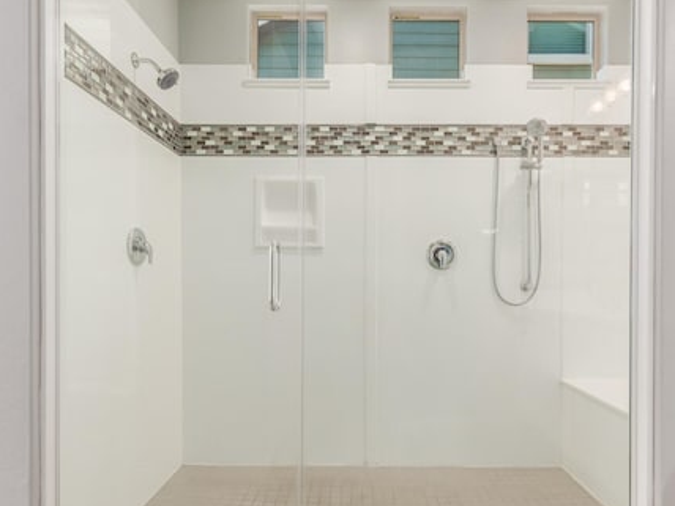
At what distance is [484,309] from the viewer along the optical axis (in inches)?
108

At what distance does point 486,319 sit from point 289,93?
130 cm

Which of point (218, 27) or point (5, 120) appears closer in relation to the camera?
point (5, 120)

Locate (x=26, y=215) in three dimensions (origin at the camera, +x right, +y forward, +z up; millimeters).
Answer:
(-875, 1772, 105)

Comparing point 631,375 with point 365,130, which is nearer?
point 631,375

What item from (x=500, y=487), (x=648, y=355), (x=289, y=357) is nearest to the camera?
(x=648, y=355)

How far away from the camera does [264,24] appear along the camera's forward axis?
2.18 meters

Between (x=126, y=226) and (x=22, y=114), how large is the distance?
477 mm

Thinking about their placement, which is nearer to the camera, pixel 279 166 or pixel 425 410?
pixel 279 166

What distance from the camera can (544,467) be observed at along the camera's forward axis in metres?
2.58

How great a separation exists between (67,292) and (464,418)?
1.70 meters

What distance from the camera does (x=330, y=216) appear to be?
2.55 metres

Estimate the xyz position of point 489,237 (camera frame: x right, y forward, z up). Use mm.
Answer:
(677, 2754, 69)

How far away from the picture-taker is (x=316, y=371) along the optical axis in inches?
101

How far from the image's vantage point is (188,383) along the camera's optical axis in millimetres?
2165

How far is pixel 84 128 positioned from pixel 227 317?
754mm

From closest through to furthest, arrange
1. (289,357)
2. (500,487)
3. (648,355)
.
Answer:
1. (648,355)
2. (289,357)
3. (500,487)

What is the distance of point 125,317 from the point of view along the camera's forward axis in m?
2.11

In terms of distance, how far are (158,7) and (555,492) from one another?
2330mm

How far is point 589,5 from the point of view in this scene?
233cm

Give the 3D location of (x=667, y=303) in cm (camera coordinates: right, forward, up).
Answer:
(93, 172, -14)

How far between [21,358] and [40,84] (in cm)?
78

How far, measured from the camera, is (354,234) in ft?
8.69
